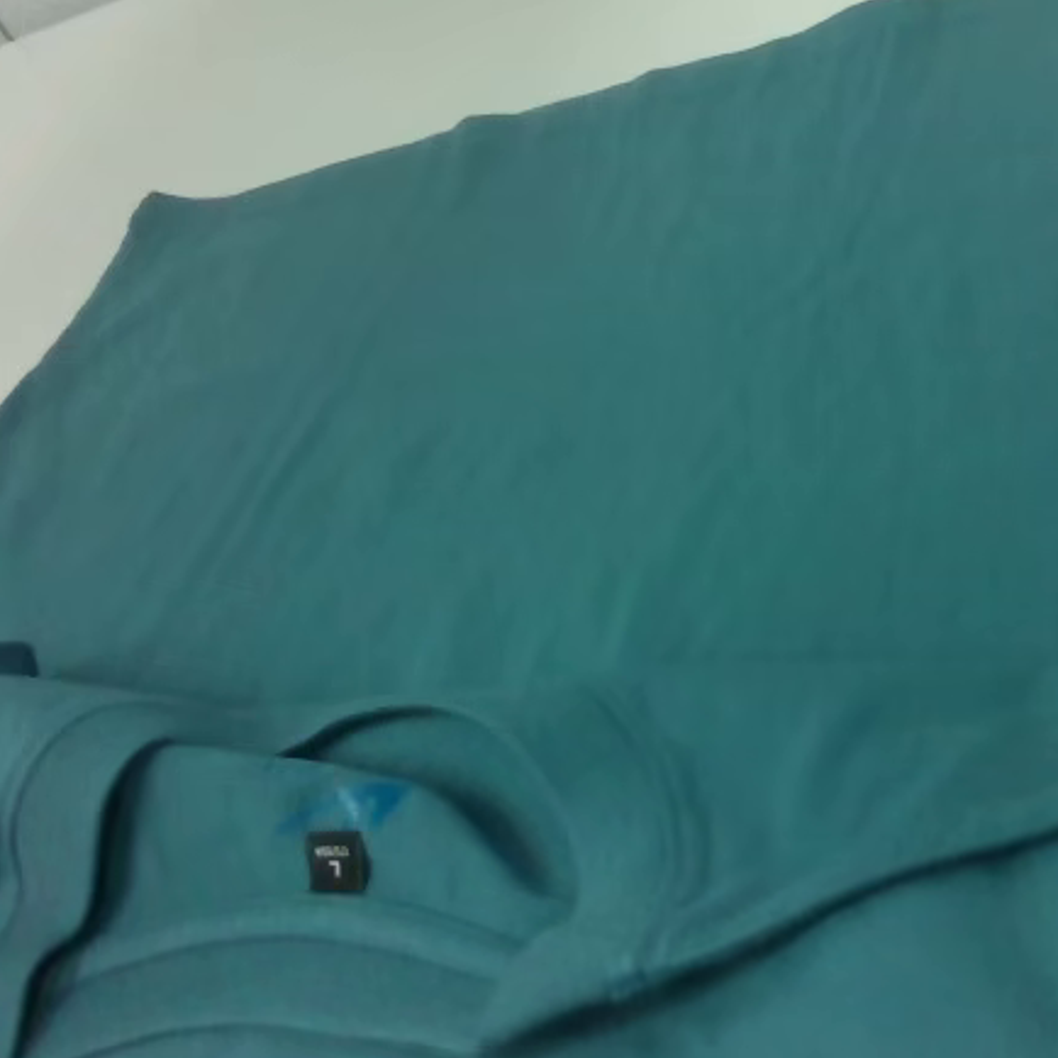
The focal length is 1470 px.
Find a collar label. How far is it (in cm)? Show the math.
Pixel: (337, 864)
Opposite edges: (337, 832), (337, 893)
Size in pixels = 893 − 832 = 61 px
Real size ≈ 1.5 cm
Distance = focal length × real size ÷ size in pixels = 1470 × 1.5 ÷ 61 = 36.1 cm
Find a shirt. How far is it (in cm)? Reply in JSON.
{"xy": [798, 369], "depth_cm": 43.1}
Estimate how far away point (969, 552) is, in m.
0.363
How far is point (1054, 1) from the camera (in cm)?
52.0
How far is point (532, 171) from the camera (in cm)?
59.0
